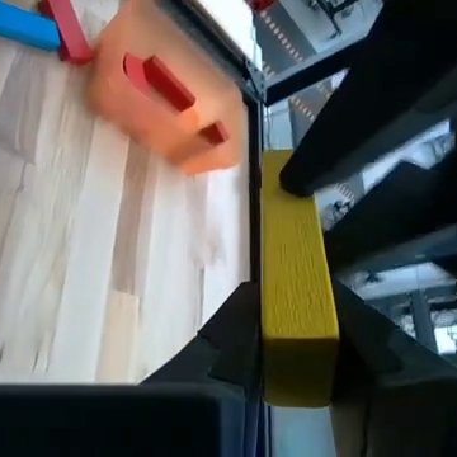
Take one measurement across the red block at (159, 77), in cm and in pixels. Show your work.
Physical span: about 7.7 cm
Edge pixels: (144, 60), (188, 108)
Span in pixels = sqrt((188 - 144)^2 + (108 - 60)^2) = 65 px
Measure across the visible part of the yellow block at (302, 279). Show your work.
Physical span: about 1.5 cm
Edge pixels: (262, 279), (329, 279)
Span in pixels = 329 - 262 = 67 px
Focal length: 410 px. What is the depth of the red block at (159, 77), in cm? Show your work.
Depth = focal length * physical span / span in pixels = 410 * 7.7 / 65 = 48.6 cm
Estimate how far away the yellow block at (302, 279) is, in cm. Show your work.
Depth = focal length * physical span / span in pixels = 410 * 1.5 / 67 = 9.2 cm
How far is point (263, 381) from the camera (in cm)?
8.5
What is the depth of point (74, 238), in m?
0.36
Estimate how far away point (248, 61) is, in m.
0.70
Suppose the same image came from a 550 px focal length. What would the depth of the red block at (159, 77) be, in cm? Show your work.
Depth = focal length * physical span / span in pixels = 550 * 7.7 / 65 = 65.2 cm
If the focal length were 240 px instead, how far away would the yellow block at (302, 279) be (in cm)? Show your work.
Depth = focal length * physical span / span in pixels = 240 * 1.5 / 67 = 5.4 cm
